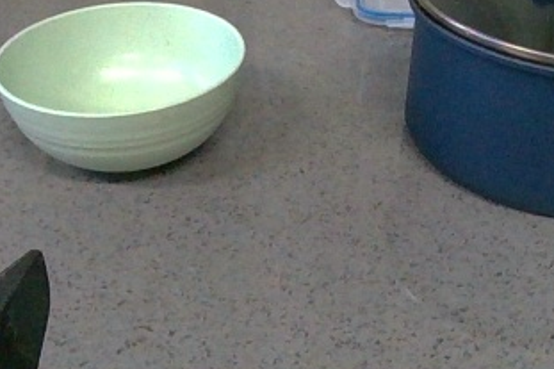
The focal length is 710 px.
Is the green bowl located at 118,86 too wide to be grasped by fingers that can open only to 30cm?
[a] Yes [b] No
[b] No
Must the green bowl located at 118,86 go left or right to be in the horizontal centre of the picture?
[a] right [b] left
[a] right
